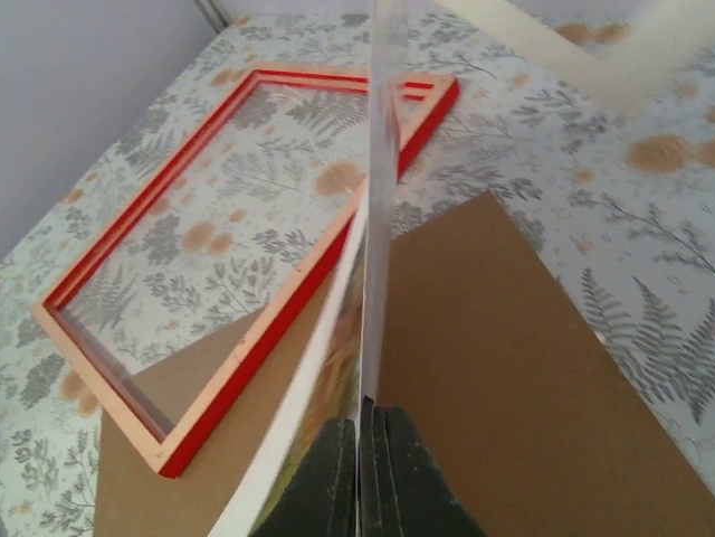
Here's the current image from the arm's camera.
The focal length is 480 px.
How far back from the lens is the backing board at pixel 497,358 in centimetres? A rough figure will do. 32 cm
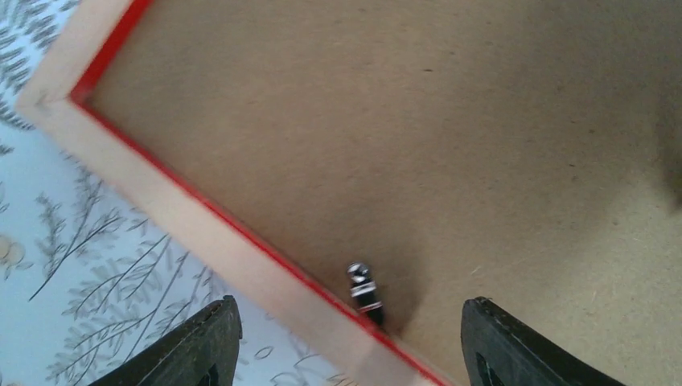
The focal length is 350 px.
How far back from the lens is the spot at 580,57 in centimetres? A rough figure will do. 11 cm
